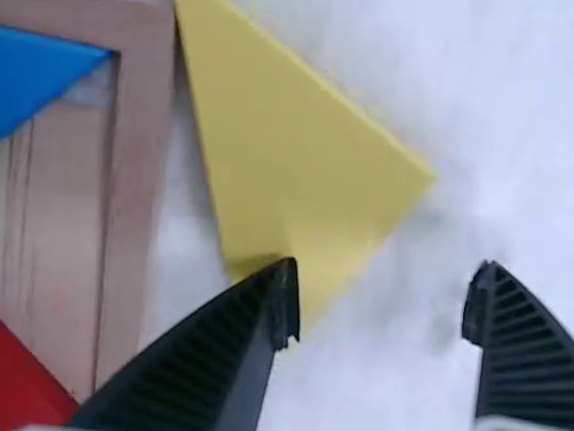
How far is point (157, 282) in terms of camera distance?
149 millimetres

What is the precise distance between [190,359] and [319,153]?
2.25 inches

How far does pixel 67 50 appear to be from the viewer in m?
0.12

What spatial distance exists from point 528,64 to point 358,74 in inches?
1.52

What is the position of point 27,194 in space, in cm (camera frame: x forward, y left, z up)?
(13.8, 6.3, 0.5)

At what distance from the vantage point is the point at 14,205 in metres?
0.14

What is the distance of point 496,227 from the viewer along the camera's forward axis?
0.14 meters

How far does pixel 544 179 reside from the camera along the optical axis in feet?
0.44

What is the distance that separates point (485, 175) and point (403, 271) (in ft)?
0.10

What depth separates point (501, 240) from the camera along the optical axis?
0.14 meters

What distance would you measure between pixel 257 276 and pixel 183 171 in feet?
0.11

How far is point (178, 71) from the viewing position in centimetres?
13.1

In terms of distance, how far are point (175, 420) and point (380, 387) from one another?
8.3 cm

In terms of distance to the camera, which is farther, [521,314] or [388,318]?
[388,318]

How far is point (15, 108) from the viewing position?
0.13 m

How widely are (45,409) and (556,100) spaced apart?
15.2 cm

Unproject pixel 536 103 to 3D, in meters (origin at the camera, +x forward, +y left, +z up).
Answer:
(0.128, -0.058, 0.026)

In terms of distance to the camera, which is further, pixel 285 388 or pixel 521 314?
pixel 285 388

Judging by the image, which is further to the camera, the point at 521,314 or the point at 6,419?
the point at 6,419

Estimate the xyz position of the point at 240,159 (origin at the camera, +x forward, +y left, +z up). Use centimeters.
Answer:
(13.3, 1.1, 1.3)

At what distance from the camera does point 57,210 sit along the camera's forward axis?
0.452ft
